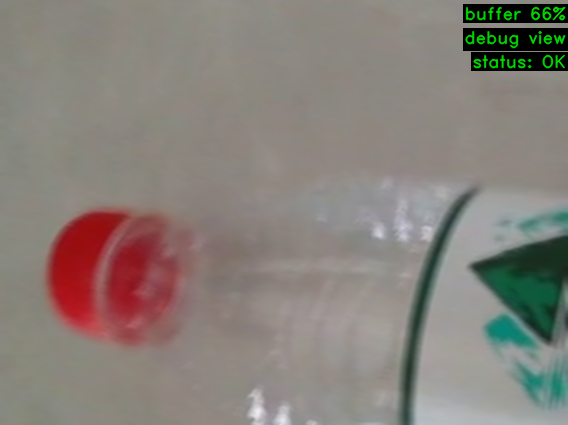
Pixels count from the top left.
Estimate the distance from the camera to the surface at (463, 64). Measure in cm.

20.0 cm

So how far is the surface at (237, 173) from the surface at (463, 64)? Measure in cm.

7.1 cm

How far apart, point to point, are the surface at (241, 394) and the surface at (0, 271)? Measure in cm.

9.9 cm

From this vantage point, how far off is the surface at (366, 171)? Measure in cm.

20.9 cm

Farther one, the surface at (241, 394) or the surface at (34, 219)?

the surface at (34, 219)

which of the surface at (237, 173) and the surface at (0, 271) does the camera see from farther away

the surface at (0, 271)

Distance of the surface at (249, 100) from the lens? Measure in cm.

23.1 cm

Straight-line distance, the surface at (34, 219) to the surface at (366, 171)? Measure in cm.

11.5 cm

